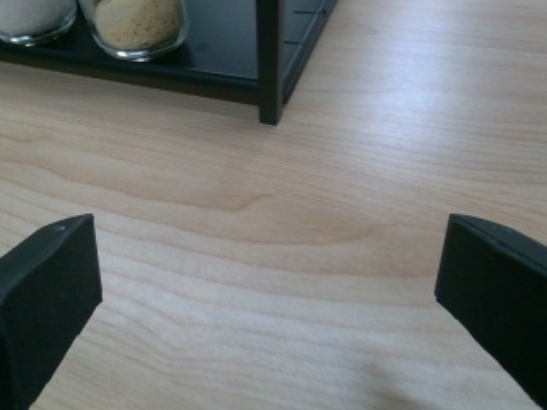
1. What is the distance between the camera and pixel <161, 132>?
19.5 centimeters
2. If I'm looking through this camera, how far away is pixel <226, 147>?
18.8 centimeters
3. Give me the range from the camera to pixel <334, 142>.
19.0 centimeters
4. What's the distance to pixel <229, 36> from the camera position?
23.1 centimeters
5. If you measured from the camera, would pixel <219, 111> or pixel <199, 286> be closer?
Pixel <199, 286>
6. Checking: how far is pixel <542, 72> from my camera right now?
22.5 centimeters
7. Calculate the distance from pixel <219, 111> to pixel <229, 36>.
5.9 centimeters
